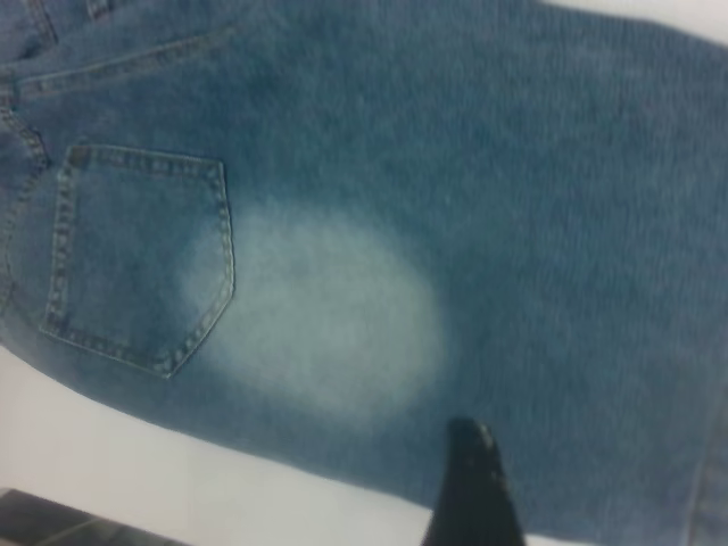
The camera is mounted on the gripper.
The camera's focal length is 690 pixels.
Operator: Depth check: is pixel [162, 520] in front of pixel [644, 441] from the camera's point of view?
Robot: no
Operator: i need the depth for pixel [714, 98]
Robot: about 26.4 centimetres
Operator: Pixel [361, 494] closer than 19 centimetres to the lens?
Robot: no
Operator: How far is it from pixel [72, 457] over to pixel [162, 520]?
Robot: about 7.8 centimetres
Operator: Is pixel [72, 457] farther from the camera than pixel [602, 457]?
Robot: yes
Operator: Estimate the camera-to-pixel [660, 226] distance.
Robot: about 27.3 centimetres
